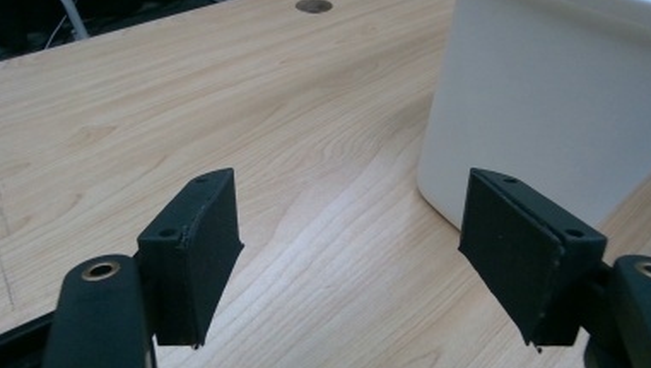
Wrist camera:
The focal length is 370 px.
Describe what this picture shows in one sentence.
Two dark gripper jaws are held apart over a light wood-grain table, with a white container standing on the right.
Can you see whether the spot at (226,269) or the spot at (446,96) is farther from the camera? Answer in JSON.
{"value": "spot at (446,96)"}
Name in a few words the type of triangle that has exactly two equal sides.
An isosceles triangle
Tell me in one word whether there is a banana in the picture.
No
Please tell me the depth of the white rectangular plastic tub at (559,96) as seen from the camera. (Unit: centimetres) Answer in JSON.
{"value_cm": 15.3}
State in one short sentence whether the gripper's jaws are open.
Yes, the gripper's jaws are open.
